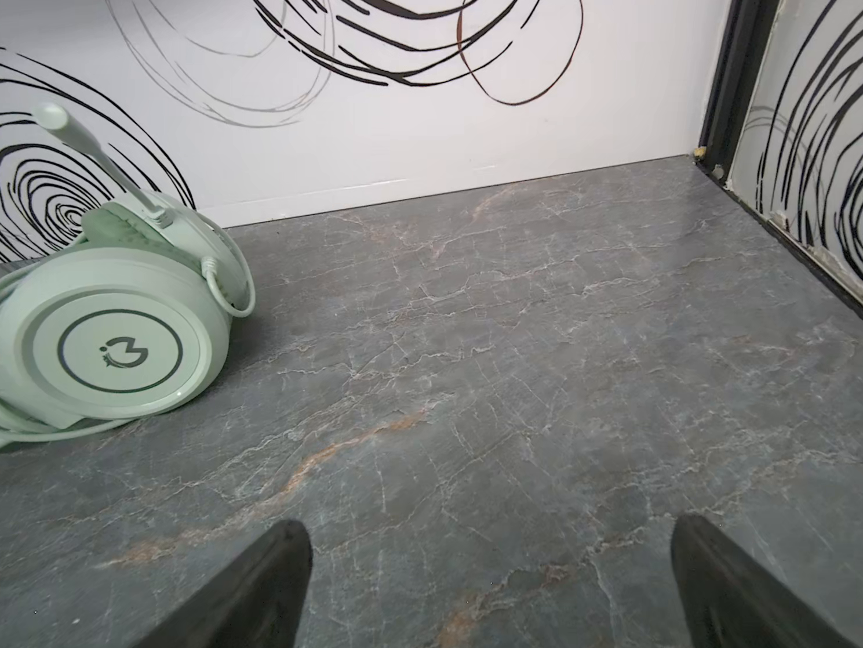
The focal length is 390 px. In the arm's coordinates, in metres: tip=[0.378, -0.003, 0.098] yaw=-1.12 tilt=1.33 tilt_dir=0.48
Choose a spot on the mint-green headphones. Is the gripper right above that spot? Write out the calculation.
Mint-green headphones: at (93, 338)
Where the gripper would land: (510, 637)
Error right in the picture ≈ -0.213 m
Error up in the picture ≈ 0.113 m
Picture right, in the arm's axes = (cos(yaw), sin(yaw)) = (cos(-1.12), sin(-1.12)) = (0.436, -0.900)
Picture up, in the arm's axes = (-sin(yaw), cos(yaw)) = (0.900, 0.436)
Move = error right · picture right + error up · picture up = -0.213 · (0.436, -0.900) + 0.113 · (0.900, 0.436) = (0.009, 0.241) m
Goal = tip + move = (0.378, -0.003) + (0.009, 0.241) = (0.387, 0.238) m
Distance to move = √(0.009² + 0.241²) = 0.241 m
Lined up (within 0.02 m)? 0.241 ≥ 0.02, so no
